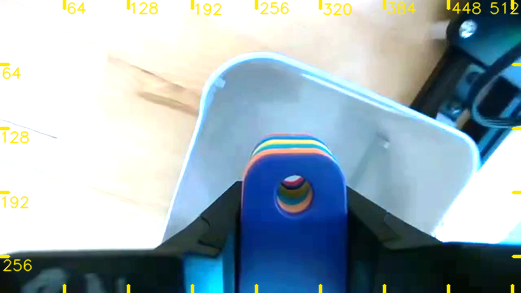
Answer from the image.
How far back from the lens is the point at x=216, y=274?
About 0.055 metres from the camera.
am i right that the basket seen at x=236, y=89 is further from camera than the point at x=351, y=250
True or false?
True
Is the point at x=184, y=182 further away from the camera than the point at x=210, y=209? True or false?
True
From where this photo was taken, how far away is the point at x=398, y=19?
Depth: 0.163 metres.
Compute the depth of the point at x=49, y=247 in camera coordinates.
The depth is 0.188 metres.
